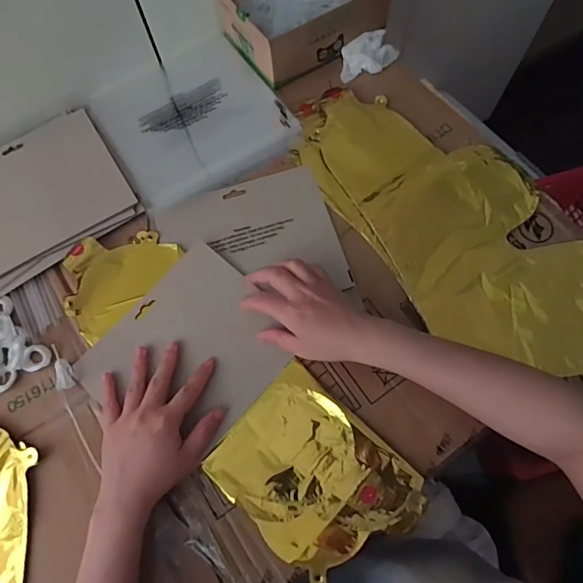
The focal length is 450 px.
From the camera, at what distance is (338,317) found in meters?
0.417

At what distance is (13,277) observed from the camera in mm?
501

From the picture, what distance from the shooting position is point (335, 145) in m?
0.543

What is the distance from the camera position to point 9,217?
21.52 inches

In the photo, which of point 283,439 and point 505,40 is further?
point 505,40

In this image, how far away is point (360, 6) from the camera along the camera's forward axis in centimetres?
55.3

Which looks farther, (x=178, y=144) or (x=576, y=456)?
(x=178, y=144)

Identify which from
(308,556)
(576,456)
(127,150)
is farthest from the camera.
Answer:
(127,150)

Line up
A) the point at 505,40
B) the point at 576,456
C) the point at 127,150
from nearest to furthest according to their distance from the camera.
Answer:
the point at 576,456, the point at 127,150, the point at 505,40

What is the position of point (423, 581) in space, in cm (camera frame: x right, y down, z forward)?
(10.2, 22.3, 34.5)

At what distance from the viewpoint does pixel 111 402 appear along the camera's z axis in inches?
17.69

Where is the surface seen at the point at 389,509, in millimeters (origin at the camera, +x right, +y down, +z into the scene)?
(91, 203, 417)

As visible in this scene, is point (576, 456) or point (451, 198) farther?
point (451, 198)

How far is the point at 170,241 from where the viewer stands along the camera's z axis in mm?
509

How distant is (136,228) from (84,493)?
11.02 inches

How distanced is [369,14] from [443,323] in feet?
1.325

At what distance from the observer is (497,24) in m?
1.284

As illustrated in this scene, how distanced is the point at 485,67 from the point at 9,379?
1.481m

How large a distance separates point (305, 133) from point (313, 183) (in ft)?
0.223

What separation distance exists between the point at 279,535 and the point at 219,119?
1.546 ft

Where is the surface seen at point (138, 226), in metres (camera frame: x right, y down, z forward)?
(-0.175, -0.075, 0.516)

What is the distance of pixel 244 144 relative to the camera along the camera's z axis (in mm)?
547

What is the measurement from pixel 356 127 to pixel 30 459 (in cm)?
50.1
